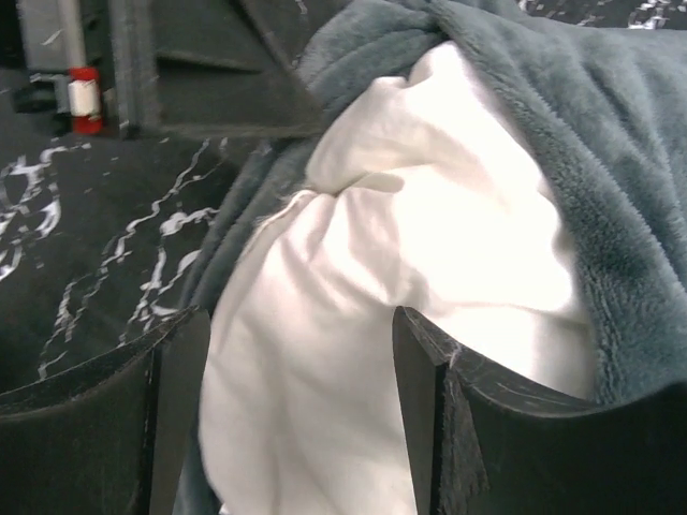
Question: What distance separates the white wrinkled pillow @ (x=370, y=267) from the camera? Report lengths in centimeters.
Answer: 15.0 cm

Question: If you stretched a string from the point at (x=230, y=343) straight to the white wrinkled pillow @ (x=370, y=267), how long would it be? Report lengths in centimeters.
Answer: 6.2 cm

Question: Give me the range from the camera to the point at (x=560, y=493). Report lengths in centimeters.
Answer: 5.5 cm

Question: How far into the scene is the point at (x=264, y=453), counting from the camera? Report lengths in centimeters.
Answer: 17.3 cm

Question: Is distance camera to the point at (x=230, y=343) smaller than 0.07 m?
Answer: no

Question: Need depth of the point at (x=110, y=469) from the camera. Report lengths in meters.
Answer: 0.078 m

